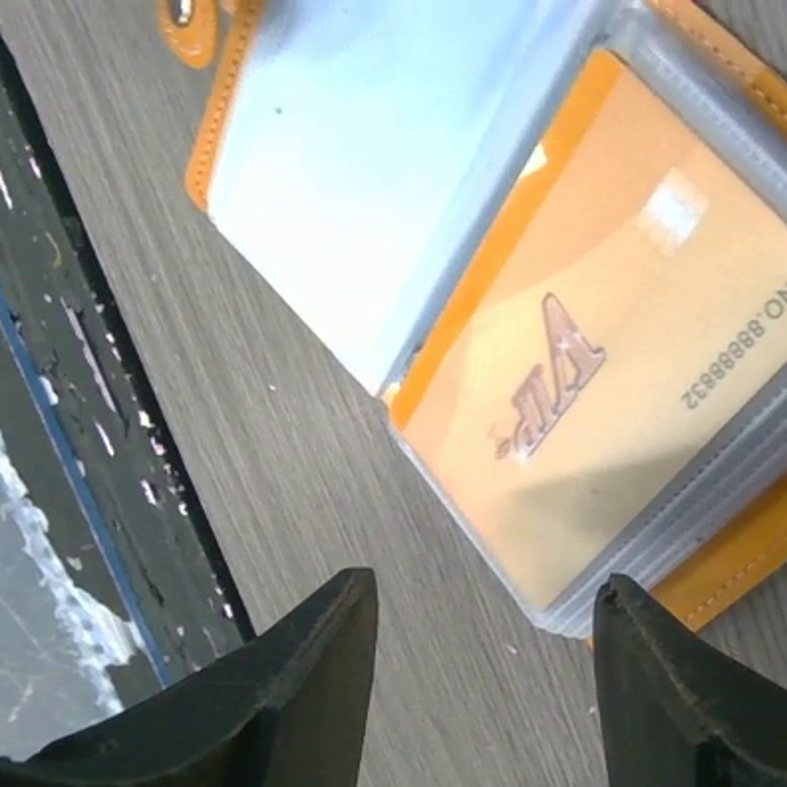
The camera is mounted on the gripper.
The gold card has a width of 5 centimeters.
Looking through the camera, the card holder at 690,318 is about 13 centimeters away.
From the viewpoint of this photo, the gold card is 13 centimeters away.
